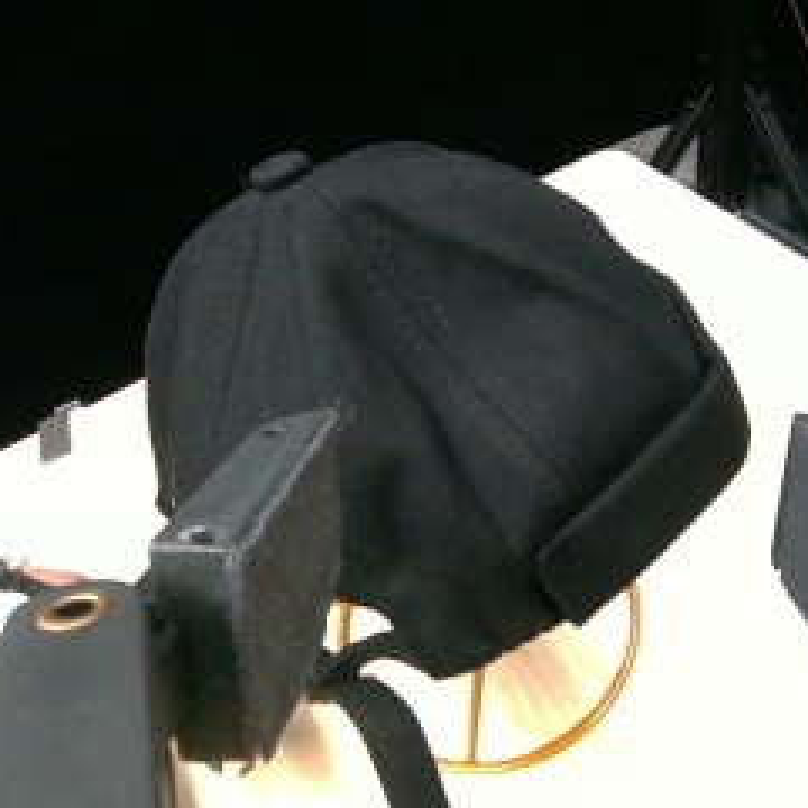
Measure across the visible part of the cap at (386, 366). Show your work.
Real span ≈ 15.9 cm
Edge pixels: (188, 242), (667, 543)
Span in pixels = √((667 − 188)² + (543 − 242)²) = 566 px
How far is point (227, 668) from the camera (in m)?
0.068
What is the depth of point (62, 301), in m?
1.119
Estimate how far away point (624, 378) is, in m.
0.187
